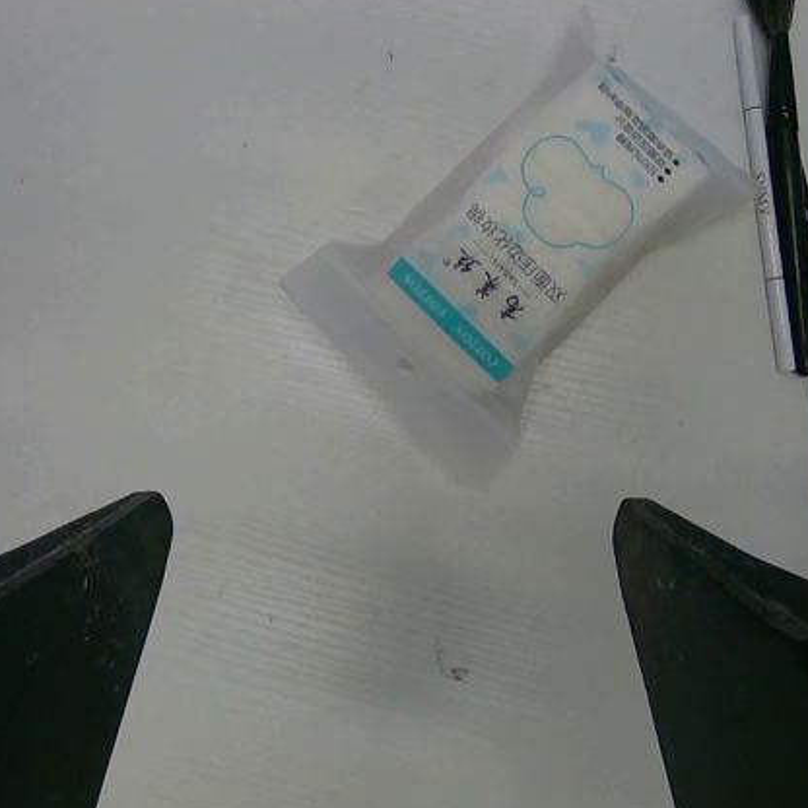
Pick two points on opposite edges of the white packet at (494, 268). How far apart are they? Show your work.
Actual size ≈ 16.0 cm
Edges: (375, 385), (662, 105)
Apparent size = √((662 - 375)² + (385 - 105)²) = 401 px
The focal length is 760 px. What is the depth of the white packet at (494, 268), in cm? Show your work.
Depth = focal length × actual size / apparent size = 760 × 16.0 / 401 = 30.3 cm
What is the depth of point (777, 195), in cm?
32.0
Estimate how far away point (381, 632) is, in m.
0.33
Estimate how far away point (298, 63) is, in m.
0.33
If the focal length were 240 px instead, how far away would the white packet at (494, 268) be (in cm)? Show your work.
Depth = focal length × actual size / apparent size = 240 × 16.0 / 401 = 9.6 cm
